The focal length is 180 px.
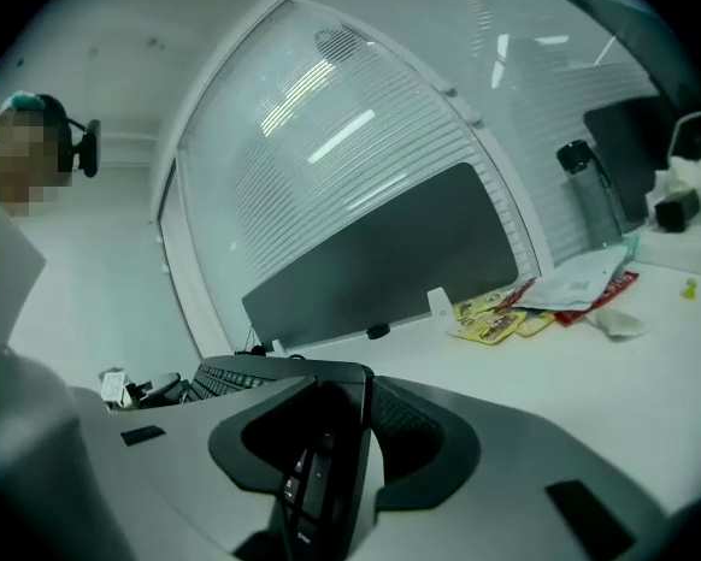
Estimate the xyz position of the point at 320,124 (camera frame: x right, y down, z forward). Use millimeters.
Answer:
(-78, -420, 405)

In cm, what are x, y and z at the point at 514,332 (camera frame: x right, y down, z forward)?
(19.8, 6.1, 17.1)

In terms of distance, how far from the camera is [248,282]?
0.639 meters

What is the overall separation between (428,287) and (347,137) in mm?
394

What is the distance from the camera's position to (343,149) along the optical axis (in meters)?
0.392

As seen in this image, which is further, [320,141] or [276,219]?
[276,219]

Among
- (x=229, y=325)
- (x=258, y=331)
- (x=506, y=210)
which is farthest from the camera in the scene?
(x=229, y=325)

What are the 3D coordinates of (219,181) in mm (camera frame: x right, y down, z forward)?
(-579, -449, 658)

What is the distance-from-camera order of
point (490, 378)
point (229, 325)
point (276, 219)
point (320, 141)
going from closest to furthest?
1. point (490, 378)
2. point (320, 141)
3. point (276, 219)
4. point (229, 325)

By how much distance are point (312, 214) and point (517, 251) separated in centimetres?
46.3

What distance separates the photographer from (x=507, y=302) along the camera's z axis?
0.232m

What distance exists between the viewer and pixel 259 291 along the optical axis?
0.575 meters

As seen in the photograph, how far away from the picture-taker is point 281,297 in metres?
0.531

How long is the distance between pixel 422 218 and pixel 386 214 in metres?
0.070

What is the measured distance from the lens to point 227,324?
807mm

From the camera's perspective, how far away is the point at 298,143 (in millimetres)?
447

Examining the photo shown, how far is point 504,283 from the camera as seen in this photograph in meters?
0.274

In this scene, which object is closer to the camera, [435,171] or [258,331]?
[435,171]

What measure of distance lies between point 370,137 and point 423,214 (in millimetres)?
228

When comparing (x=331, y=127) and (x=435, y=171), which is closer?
(x=435, y=171)

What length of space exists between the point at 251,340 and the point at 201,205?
74.5 cm

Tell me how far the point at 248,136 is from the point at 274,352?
0.826 metres

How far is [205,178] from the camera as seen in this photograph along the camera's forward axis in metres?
0.726
